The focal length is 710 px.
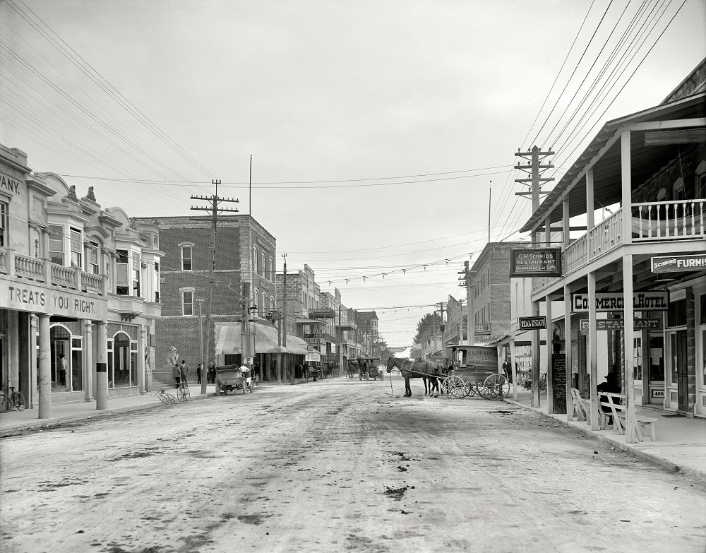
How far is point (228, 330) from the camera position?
54062mm

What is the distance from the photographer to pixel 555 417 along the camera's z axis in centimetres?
2033

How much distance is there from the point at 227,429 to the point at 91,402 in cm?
1598

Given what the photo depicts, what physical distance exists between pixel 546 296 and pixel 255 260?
125ft

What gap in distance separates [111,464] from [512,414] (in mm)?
13857

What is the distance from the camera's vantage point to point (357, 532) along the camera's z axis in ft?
22.3

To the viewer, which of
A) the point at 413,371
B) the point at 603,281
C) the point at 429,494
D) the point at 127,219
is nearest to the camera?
the point at 429,494

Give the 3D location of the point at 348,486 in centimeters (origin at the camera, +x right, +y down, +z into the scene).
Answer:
(-6, 266, 902)

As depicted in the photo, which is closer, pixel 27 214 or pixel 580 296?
pixel 580 296

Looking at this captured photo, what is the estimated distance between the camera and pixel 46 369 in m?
21.2

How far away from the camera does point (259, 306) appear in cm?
5741

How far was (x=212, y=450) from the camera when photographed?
1264cm

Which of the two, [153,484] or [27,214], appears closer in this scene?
[153,484]

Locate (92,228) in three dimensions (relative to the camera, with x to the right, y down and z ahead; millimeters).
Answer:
(-11603, -2135, 31703)

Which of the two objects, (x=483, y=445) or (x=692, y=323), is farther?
(x=692, y=323)

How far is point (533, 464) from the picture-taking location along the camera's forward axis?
11180mm

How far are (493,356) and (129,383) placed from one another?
18.6 meters

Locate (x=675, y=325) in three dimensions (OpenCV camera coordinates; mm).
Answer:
(9523, 1439, 21062)

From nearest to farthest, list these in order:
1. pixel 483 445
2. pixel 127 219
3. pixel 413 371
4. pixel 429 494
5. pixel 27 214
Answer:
pixel 429 494, pixel 483 445, pixel 27 214, pixel 413 371, pixel 127 219

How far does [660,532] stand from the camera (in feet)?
22.8

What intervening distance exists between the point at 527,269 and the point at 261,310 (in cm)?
4153

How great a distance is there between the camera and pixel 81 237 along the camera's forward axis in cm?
3025

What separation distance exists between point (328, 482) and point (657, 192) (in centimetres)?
1546
